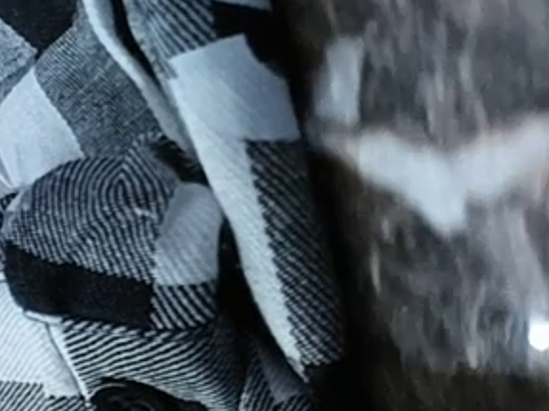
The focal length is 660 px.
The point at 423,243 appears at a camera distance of 0.064 meters.
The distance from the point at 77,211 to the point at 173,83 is 0.024 meters.
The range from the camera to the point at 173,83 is 0.074 meters.
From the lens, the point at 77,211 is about 0.085 meters away.
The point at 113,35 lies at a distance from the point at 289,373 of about 0.051 meters.
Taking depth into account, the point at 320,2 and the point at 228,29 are 0.011 meters apart.
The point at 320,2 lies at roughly 0.068 meters from the camera.
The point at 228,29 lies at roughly 0.071 meters from the camera.
